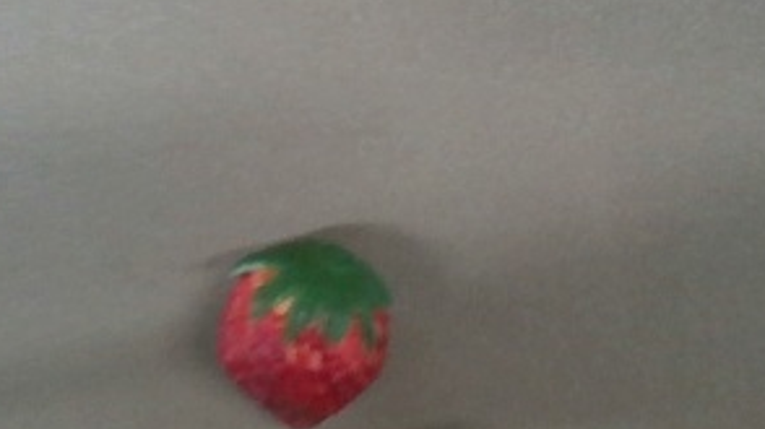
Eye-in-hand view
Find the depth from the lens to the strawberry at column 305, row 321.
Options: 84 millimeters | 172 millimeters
172 millimeters
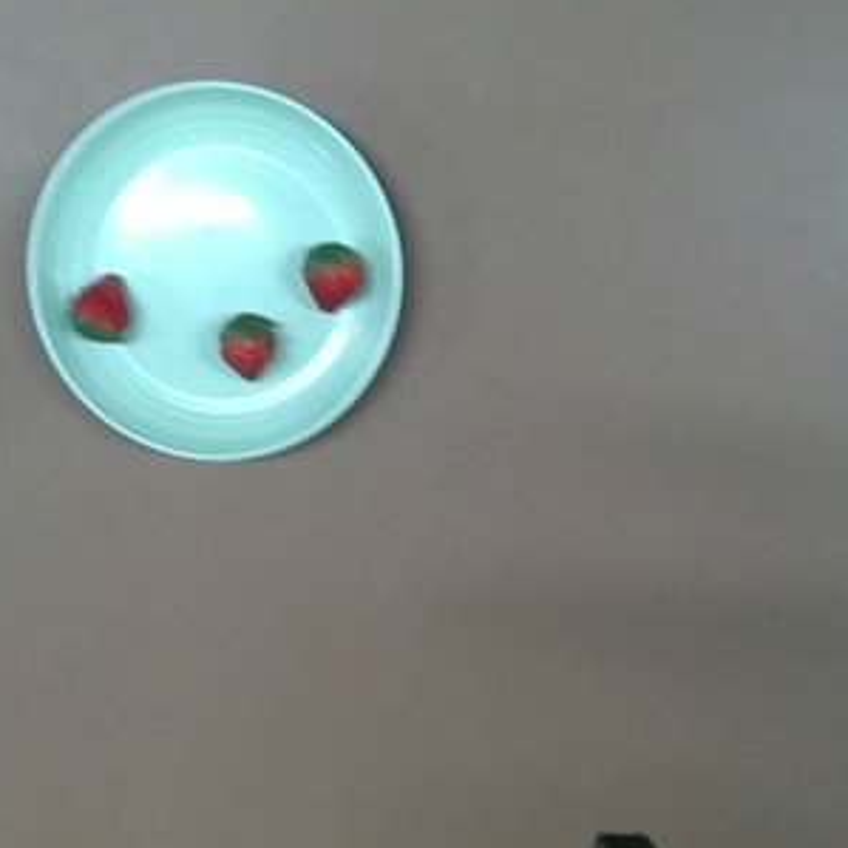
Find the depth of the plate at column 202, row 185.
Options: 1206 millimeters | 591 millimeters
591 millimeters
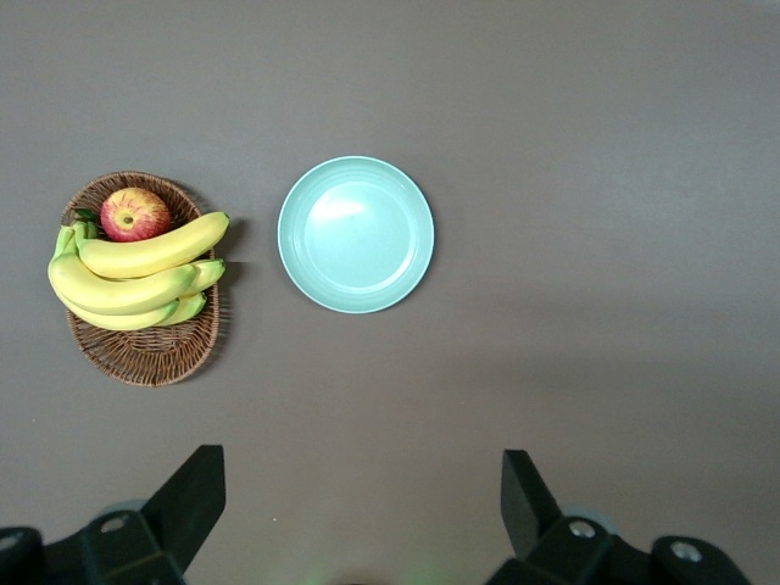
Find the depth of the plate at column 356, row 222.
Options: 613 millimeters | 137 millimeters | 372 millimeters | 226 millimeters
613 millimeters
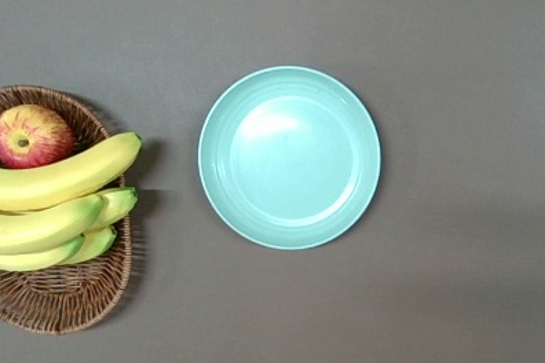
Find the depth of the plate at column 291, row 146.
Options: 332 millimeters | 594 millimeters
594 millimeters
